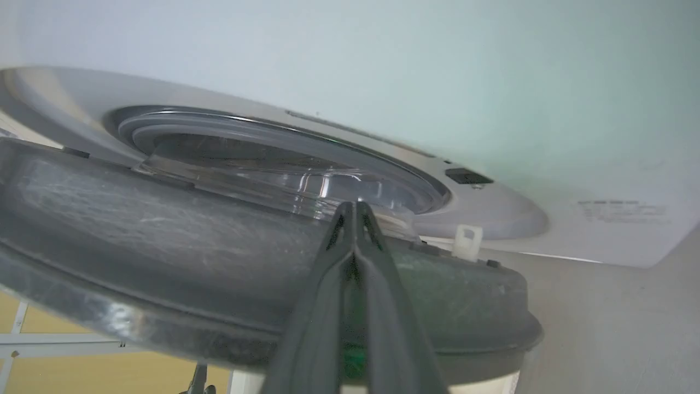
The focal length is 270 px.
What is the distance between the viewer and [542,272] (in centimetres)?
50.5

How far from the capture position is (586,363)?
16.90 inches

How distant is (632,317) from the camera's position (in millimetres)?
405

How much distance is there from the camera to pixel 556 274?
0.492m

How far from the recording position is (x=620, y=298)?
0.422 metres

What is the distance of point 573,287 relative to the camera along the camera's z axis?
471 mm

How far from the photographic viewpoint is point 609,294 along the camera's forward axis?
1.423ft

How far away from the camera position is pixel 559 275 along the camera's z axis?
48.9 centimetres

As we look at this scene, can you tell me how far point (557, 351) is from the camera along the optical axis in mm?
462
